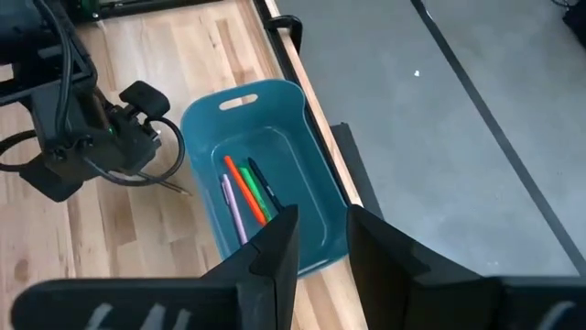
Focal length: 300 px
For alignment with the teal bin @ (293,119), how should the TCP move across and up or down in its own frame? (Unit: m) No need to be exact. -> 0.02 to the left / 0.05 down
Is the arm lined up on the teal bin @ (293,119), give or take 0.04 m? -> no
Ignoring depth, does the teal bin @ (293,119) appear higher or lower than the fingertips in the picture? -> higher
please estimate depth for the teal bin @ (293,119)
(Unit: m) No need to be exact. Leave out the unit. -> 0.50
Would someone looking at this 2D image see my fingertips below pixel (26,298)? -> no
